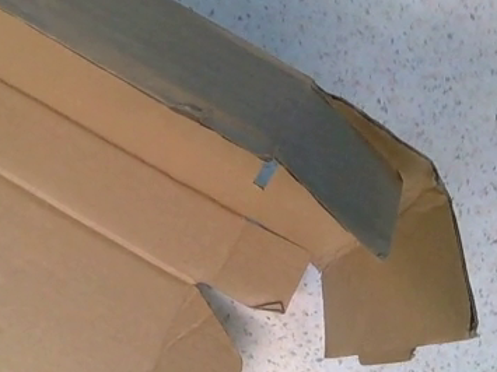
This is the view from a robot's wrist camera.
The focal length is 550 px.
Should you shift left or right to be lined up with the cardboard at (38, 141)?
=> Left
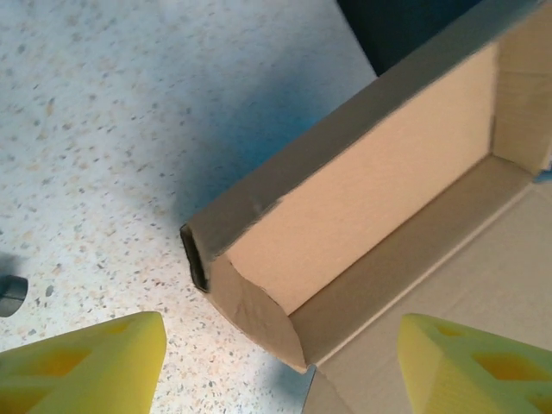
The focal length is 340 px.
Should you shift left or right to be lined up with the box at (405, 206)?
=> Right
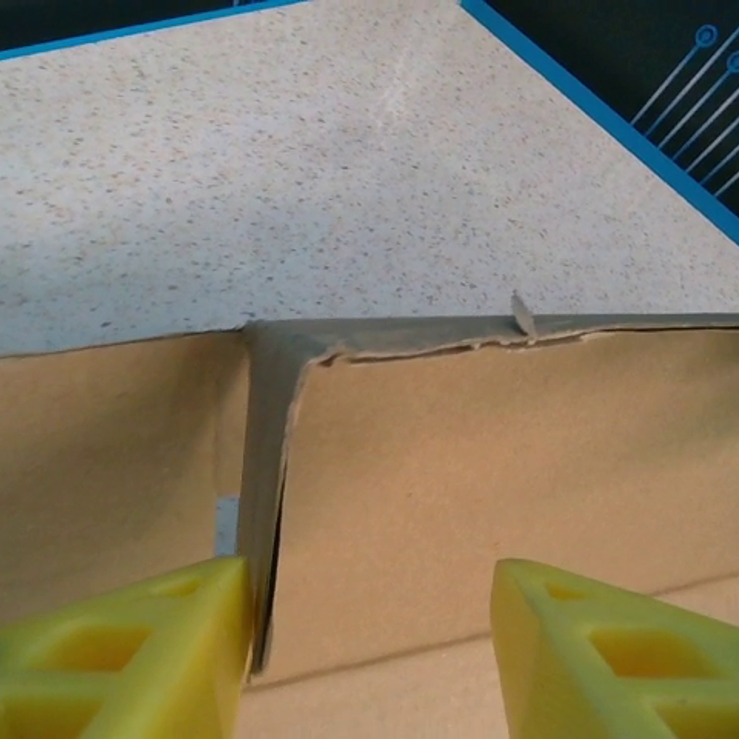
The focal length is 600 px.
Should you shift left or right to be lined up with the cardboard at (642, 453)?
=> Right
